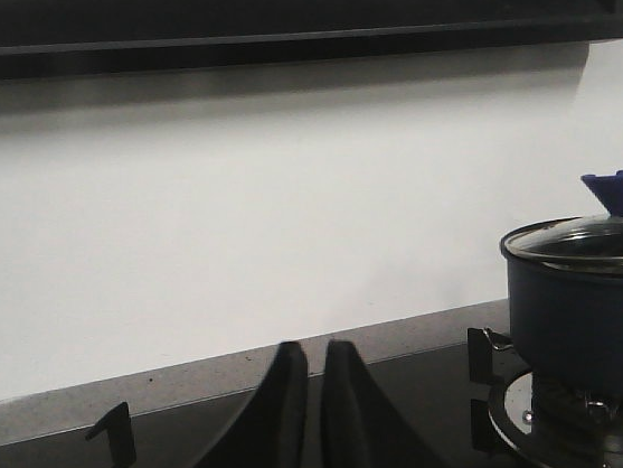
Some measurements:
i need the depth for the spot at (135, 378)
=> approximately 58.4 centimeters
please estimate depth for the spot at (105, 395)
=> approximately 55.6 centimeters
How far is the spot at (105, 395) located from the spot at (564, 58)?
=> approximately 63.0 centimeters
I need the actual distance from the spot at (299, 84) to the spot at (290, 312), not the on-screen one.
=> approximately 25.2 centimeters
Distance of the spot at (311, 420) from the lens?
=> approximately 10.9 centimeters
